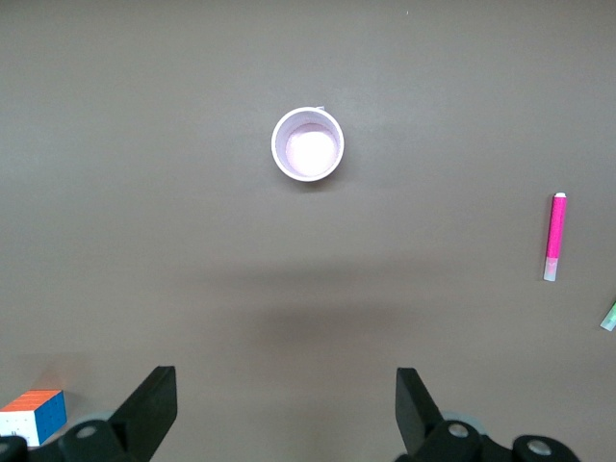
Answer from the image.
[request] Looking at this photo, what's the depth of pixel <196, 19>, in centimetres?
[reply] approx. 53.3 centimetres
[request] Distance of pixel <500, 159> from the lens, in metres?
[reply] approx. 0.540 metres
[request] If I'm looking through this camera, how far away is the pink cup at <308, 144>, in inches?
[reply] approx. 21.4 inches
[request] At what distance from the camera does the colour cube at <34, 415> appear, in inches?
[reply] approx. 22.6 inches
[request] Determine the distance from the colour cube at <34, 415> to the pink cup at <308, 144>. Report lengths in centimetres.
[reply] approx. 59.2 centimetres
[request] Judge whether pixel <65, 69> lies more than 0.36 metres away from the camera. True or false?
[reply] true
